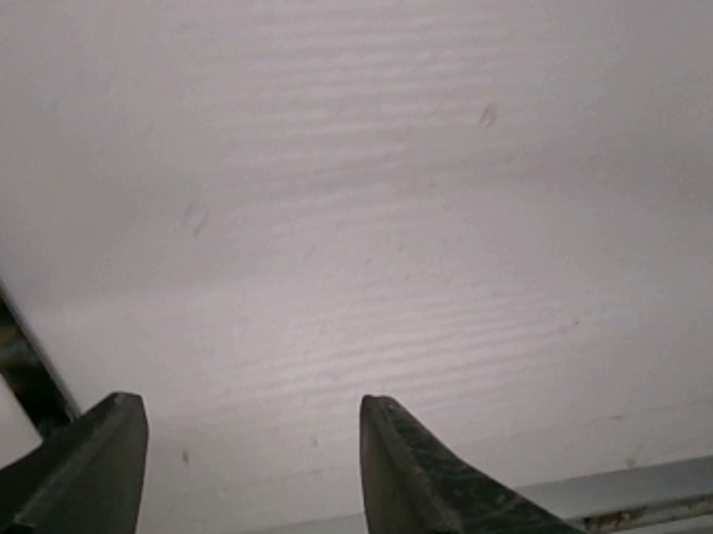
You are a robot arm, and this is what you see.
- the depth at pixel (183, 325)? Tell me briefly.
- Approximately 22.5 centimeters.
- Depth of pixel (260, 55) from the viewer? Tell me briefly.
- Estimated at 21.5 centimeters.
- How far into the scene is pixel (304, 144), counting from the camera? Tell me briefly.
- The depth is 22.3 centimeters.
